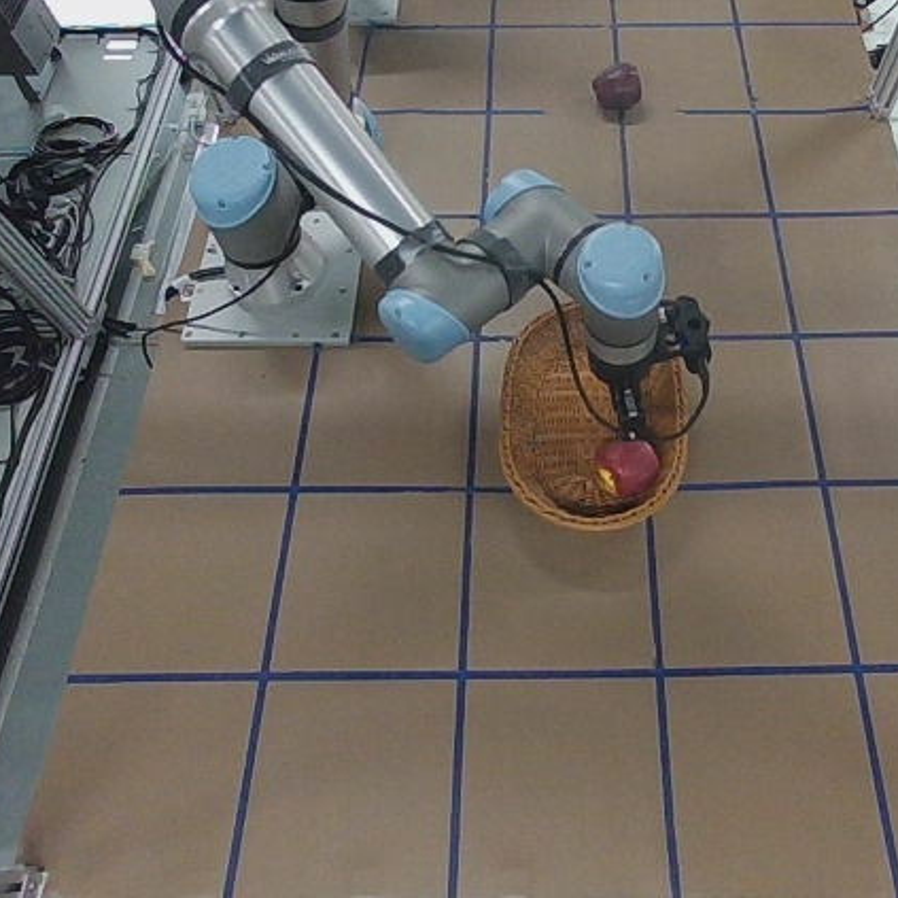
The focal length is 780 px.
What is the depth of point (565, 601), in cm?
98.9
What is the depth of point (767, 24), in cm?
154.2
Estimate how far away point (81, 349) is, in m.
1.96
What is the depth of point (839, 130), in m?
1.39
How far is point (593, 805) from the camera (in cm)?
87.4
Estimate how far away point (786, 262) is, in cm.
125.0
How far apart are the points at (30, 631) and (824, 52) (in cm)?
210.5
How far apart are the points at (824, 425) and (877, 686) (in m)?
0.35
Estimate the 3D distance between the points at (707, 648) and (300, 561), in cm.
53.1
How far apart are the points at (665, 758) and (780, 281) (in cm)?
71.5
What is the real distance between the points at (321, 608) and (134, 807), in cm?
28.3
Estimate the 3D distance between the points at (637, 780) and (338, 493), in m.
0.52
